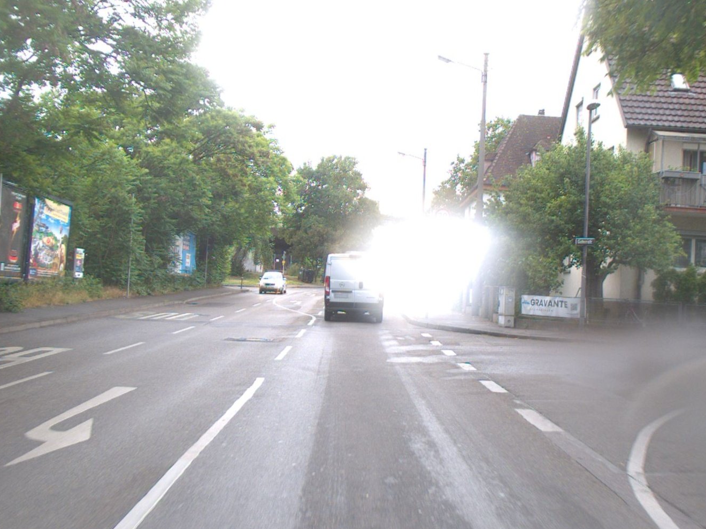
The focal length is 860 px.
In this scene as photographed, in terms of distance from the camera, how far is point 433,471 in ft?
22.8

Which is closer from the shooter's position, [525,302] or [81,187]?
[525,302]

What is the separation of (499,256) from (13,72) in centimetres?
1922

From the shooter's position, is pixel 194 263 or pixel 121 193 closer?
pixel 121 193

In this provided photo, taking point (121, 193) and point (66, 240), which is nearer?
point (66, 240)

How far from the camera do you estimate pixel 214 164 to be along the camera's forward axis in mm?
48442

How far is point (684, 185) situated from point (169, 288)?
26246 mm

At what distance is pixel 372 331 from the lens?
26.0m

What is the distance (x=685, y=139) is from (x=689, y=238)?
3334mm

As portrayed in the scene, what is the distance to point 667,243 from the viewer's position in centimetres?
2663

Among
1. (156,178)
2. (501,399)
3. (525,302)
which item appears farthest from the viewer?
(156,178)

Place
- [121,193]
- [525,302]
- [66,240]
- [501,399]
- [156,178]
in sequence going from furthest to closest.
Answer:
[156,178] > [121,193] > [66,240] > [525,302] > [501,399]

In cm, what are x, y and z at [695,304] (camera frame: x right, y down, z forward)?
(960, 108, 2400)

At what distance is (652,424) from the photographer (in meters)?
9.43

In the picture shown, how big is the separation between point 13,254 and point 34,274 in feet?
5.73

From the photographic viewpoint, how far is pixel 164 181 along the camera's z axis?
131 feet

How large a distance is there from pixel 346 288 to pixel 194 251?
2676cm

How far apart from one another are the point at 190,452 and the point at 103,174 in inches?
983

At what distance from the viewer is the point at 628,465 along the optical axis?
23.9ft

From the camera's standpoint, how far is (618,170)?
24603 mm

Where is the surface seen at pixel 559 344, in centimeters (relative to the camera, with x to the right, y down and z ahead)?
(542, 202, 2259)

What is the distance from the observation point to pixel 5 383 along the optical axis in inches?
457

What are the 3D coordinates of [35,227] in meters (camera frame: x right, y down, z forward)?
(-9.86, -1.07, 27.04)
